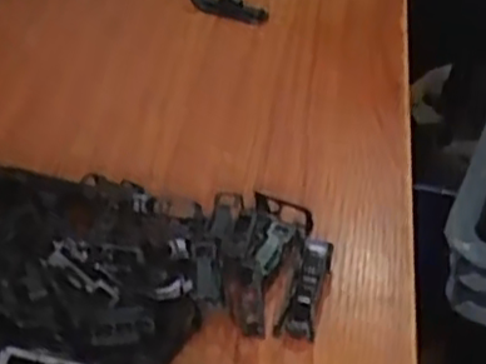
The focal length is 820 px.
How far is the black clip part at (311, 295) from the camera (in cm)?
42.1
